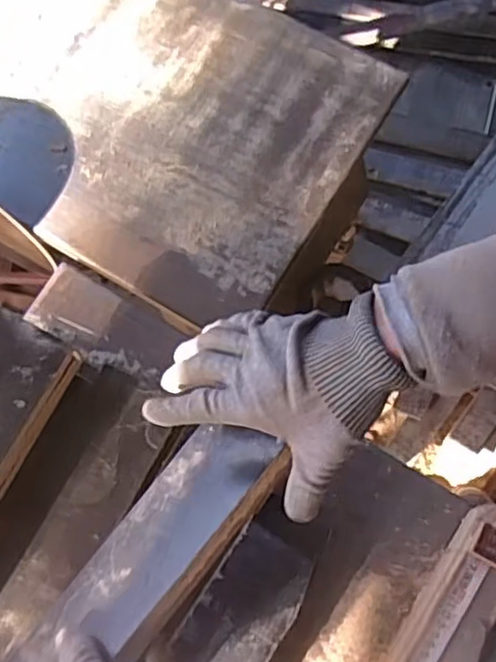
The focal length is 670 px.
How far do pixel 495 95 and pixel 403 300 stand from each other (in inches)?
54.01

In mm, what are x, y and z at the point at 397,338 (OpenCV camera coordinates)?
(88, 8, 405)

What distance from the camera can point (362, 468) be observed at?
0.68m

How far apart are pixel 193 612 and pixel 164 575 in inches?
5.53

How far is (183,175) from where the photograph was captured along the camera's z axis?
78.7cm

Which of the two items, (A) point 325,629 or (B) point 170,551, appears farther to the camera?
(A) point 325,629

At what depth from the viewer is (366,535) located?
665mm

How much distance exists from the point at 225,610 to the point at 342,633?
0.13 metres

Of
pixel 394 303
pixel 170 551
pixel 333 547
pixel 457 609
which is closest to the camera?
pixel 394 303

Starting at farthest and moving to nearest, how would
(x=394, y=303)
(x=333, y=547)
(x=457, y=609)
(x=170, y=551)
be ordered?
(x=333, y=547), (x=457, y=609), (x=170, y=551), (x=394, y=303)

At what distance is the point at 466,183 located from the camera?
1.51 metres

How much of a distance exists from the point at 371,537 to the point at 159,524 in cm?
26.3

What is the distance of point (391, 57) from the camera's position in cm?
165.9

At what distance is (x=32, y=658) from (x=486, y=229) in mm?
1274

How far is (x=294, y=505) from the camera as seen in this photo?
0.46 meters

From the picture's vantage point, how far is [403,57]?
1.66 meters

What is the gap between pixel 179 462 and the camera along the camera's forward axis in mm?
525

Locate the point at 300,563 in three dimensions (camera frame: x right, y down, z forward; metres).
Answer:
(0.048, 0.221, 0.604)

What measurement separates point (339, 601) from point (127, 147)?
55.1 cm

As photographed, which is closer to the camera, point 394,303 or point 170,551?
point 394,303

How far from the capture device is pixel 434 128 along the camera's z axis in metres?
1.57

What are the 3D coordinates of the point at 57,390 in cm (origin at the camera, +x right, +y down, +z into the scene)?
(-16.2, 5.5, 55.9)
